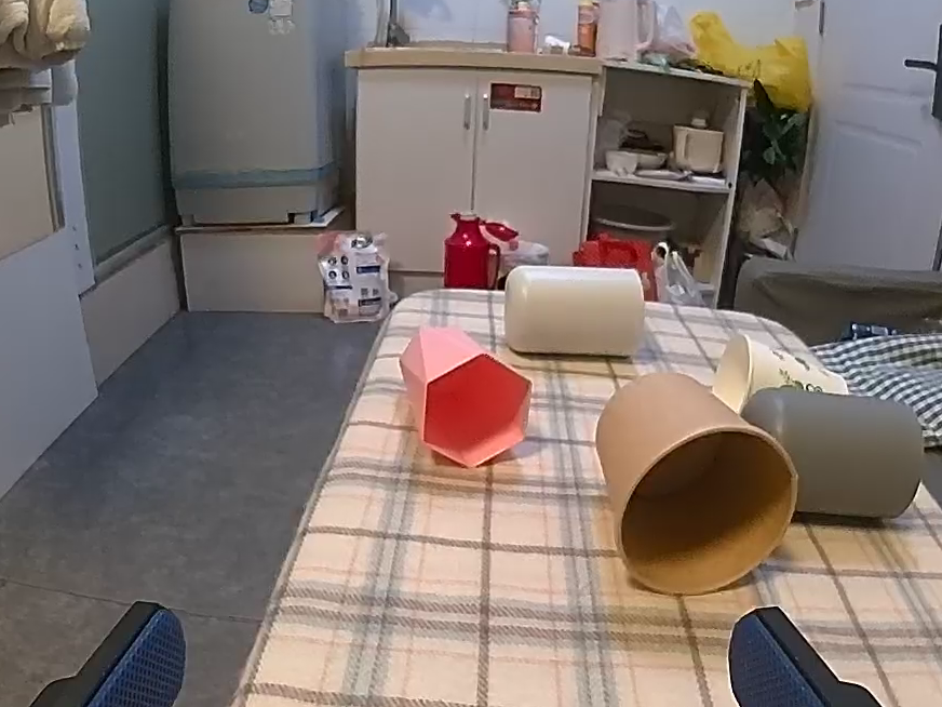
In the camera's frame, what displacement brings the brown paper cup near (696, 481) to where the white patterned cup near (766, 364) is? Give left/right, up/down and forward/back.
2.4 in right; 2.7 in up; 1.1 in forward
Across the image, toward the cream cup near (576, 311), which way does the grey cup near (842, 455) need to go? Left or right?
left
To move the grey cup near (842, 455) onto the spot where the pink hexagonal cup near (468, 397) is, which way and how far in camera left/right, up/down and forward/back?
8.0 in left; 1.3 in up; 2.1 in forward
Looking at this image, is the cream cup near (576, 311) narrow enough for a gripper whose fingers open to 2 in? Return a boolean.
false
Image question: is the cream cup near (576, 311) up or down from the grey cup near (842, 455)?
up
Toward the grey cup near (842, 455): does the cream cup near (576, 311) go closer to the camera or farther from the camera?
closer
